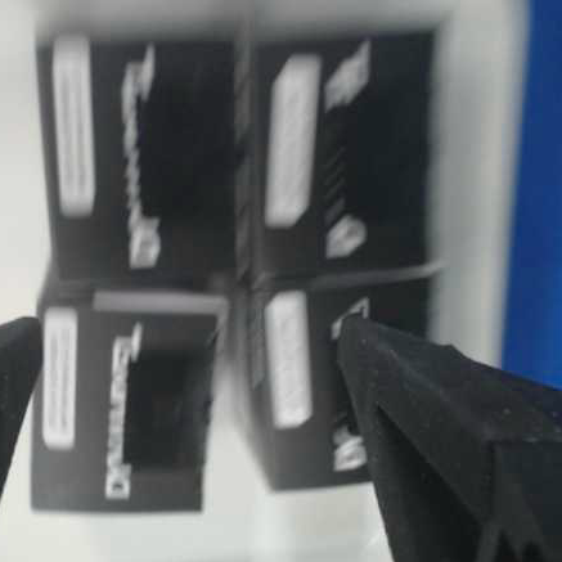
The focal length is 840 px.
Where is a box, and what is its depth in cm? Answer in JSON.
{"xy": [136, 109], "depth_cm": 20.4}
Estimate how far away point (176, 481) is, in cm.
23.6
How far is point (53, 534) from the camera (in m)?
0.289
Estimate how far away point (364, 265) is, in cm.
21.7
